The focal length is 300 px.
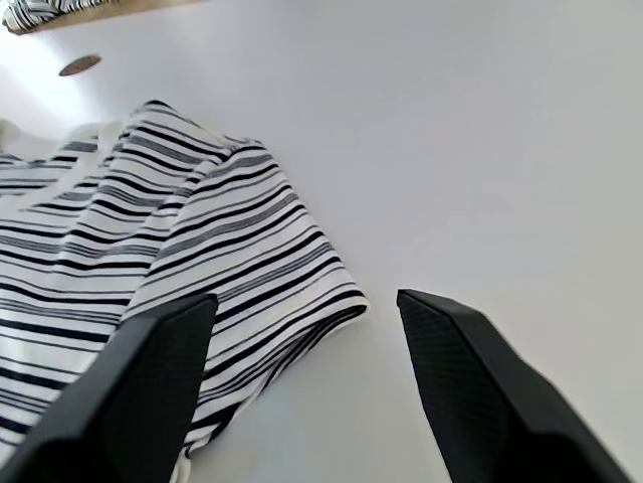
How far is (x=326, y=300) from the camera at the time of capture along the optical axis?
126 mm

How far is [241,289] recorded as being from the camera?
0.445 feet

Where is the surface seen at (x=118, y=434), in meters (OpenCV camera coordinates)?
(-0.041, 0.035, 0.063)

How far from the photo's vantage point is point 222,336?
0.125m

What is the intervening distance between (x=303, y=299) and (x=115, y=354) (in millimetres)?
74

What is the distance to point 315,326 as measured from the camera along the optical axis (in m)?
0.122

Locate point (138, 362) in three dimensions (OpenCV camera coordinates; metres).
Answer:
(-0.037, 0.020, 0.063)

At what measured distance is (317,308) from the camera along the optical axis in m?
0.125

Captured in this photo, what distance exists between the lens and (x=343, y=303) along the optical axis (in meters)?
0.123

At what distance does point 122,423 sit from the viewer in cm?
6.2

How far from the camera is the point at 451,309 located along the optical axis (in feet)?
0.240

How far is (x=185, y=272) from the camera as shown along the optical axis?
14.4 centimetres

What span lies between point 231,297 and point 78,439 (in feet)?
0.264

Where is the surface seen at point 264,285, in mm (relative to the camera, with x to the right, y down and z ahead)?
(-24, 10, 135)

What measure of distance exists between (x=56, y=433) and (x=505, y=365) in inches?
3.19
